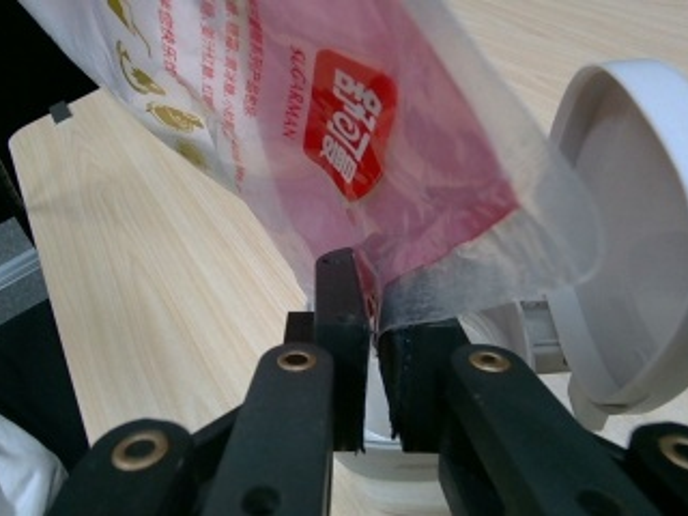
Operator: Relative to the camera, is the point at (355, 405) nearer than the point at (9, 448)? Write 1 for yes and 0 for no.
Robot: 1
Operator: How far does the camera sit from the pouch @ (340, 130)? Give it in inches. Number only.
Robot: 3.7
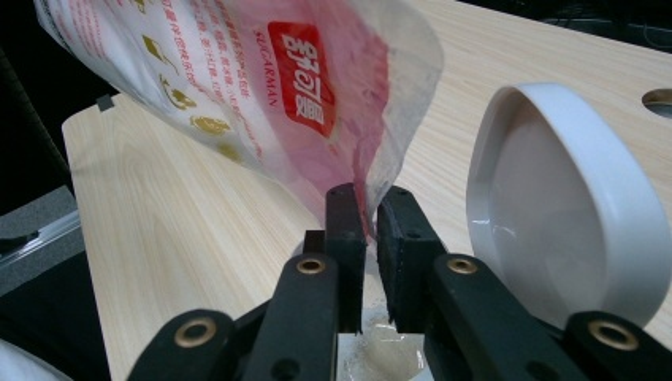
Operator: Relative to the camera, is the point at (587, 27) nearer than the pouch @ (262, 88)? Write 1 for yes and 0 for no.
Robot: 0
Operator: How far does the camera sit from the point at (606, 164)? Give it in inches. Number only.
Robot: 2.8
